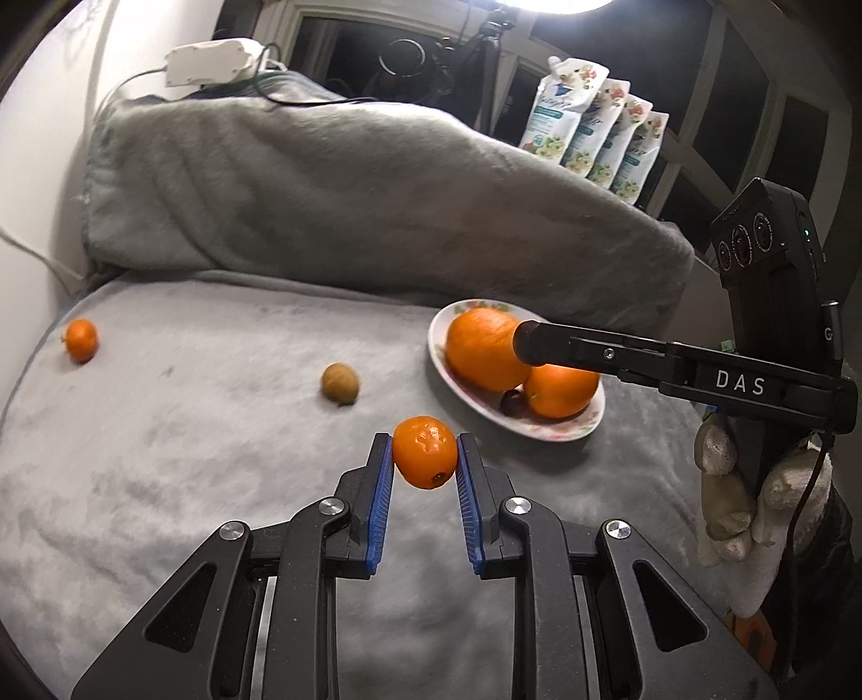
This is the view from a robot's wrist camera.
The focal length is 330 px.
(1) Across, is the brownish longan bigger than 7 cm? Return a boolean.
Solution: False
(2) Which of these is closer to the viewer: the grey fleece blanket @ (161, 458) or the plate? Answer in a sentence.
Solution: The closer one is the grey fleece blanket.
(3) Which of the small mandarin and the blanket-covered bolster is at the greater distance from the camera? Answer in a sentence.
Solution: It's the blanket-covered bolster.
